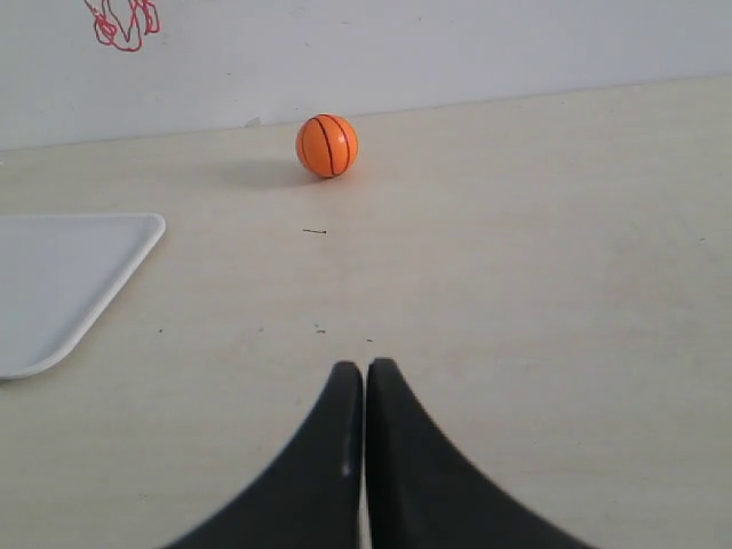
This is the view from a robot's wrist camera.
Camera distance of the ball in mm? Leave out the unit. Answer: 511
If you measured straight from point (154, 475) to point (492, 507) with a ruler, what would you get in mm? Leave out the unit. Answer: 275
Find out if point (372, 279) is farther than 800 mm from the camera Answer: No.
